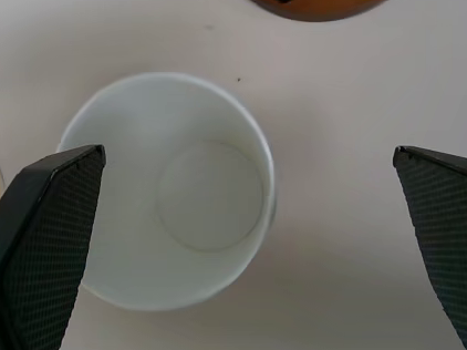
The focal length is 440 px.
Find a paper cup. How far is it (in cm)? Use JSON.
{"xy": [186, 207], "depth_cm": 20.1}
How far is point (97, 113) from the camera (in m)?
0.14
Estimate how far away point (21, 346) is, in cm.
6.3
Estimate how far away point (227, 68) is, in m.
0.22
